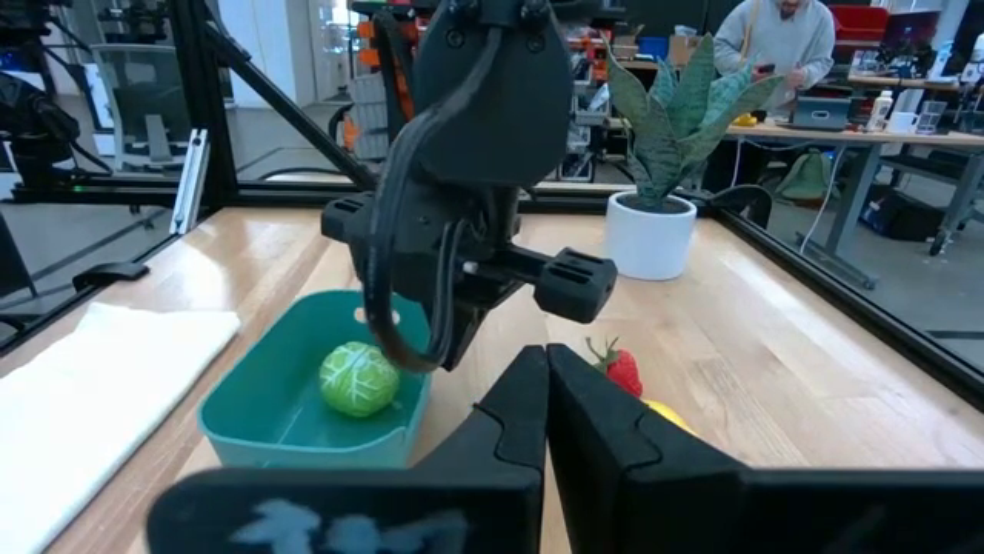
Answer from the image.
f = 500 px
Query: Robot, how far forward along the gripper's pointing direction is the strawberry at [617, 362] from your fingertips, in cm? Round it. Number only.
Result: 23
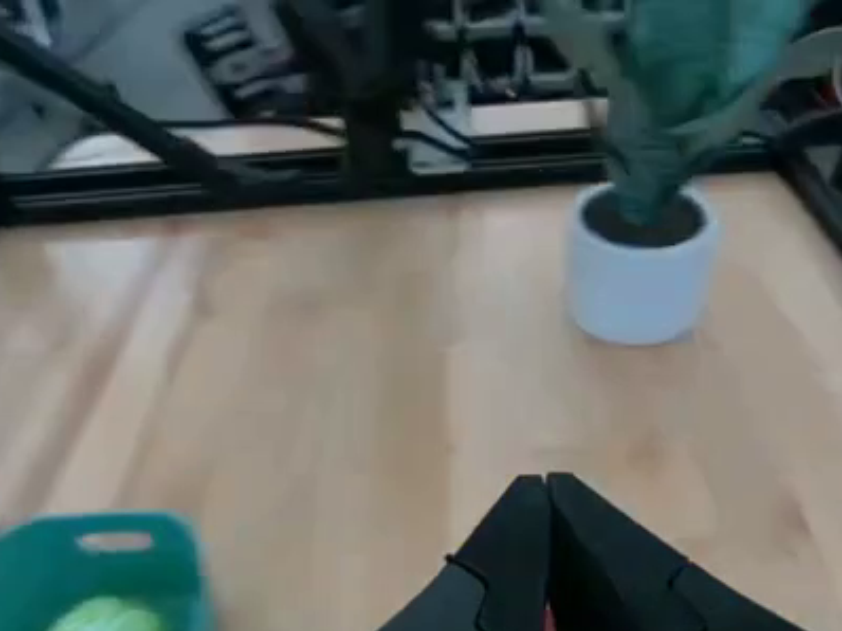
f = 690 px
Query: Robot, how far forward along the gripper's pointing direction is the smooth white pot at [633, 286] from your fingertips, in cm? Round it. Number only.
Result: 34
